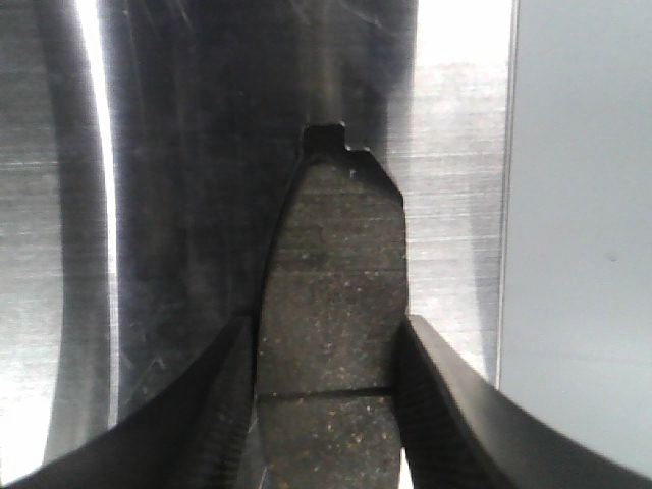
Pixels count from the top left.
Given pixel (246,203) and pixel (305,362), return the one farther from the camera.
Pixel (246,203)

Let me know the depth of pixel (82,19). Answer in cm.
11.4 centimeters

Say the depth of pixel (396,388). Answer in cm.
11.0 centimeters

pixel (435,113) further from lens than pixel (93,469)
Yes

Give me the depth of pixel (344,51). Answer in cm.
13.6 centimeters

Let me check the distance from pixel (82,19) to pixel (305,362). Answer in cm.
9.1 centimeters

